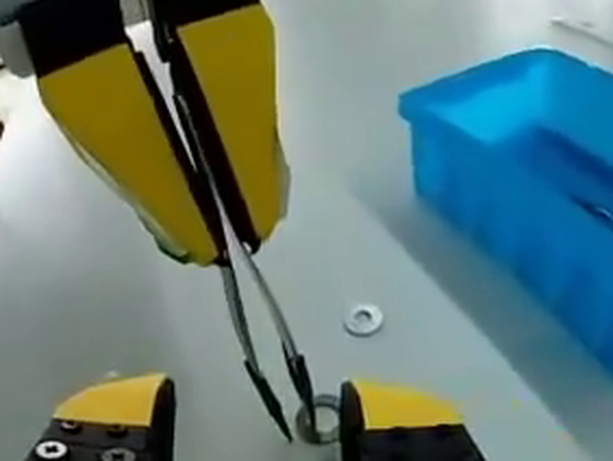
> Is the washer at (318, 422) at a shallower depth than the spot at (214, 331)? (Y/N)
Y
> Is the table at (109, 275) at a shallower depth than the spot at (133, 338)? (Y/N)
N
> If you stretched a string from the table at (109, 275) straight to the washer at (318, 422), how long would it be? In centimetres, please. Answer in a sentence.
The table at (109, 275) and the washer at (318, 422) sit about 13.4 centimetres from each other.
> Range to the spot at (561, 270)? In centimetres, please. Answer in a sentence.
Looking through the camera, the spot at (561, 270) is about 15.3 centimetres away.
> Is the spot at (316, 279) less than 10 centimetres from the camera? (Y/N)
N
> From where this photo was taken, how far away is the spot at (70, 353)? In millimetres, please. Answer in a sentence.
The estimated depth of the spot at (70, 353) from the camera is 185 millimetres.
